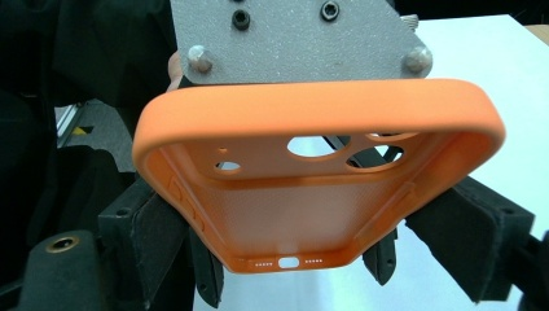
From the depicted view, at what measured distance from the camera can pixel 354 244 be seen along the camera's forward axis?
141 millimetres

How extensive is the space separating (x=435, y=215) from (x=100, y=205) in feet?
0.978

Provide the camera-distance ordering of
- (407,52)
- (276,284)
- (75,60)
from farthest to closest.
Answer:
(75,60) > (276,284) > (407,52)

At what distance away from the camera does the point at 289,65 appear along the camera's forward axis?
70mm

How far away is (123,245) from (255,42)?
0.058 m

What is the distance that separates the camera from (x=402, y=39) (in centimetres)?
6.9

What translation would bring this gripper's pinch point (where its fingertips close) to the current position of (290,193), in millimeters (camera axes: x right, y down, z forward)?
(-4, 4, -32)

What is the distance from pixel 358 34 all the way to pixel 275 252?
0.390ft

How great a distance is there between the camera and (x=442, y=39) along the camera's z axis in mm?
451

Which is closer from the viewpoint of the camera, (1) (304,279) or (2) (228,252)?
(2) (228,252)

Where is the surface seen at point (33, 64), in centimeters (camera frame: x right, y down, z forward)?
(-23.9, -9.0, 27.7)

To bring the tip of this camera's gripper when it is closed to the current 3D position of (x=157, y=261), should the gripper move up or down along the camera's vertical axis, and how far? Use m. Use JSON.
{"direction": "down", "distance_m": 0.021}

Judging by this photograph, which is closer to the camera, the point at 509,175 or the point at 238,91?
the point at 238,91

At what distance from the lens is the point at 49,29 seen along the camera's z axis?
260 mm

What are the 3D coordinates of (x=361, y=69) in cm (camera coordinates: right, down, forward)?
(2.2, -2.1, 7.0)

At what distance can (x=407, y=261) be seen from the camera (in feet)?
0.764

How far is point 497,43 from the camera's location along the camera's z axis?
43.8 cm

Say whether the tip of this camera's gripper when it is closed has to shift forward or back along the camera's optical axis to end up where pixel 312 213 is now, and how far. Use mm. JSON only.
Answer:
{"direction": "back", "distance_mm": 19}

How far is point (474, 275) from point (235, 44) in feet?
0.266

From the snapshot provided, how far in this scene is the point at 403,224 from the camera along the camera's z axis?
0.253m

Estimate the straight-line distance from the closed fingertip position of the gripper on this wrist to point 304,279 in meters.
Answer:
0.149

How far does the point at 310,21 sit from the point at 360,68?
1.7 cm

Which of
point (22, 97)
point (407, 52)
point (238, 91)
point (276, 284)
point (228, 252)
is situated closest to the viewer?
point (238, 91)

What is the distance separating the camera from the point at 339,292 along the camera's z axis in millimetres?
220

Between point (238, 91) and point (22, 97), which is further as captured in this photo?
point (22, 97)

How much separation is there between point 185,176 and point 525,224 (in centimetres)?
7.7

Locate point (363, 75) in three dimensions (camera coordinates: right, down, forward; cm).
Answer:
(2.2, -2.0, 7.0)
